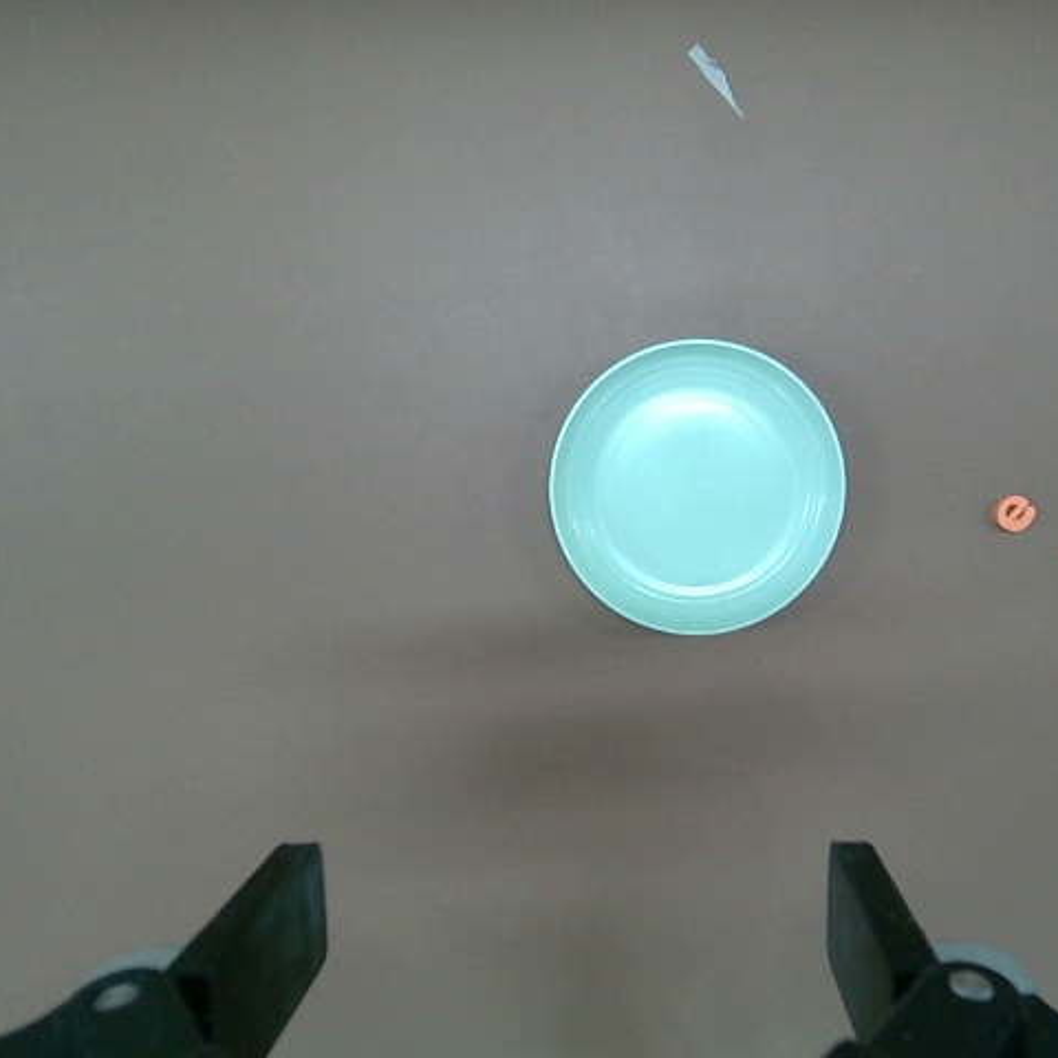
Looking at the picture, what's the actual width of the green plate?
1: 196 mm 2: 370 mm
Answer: 1: 196 mm
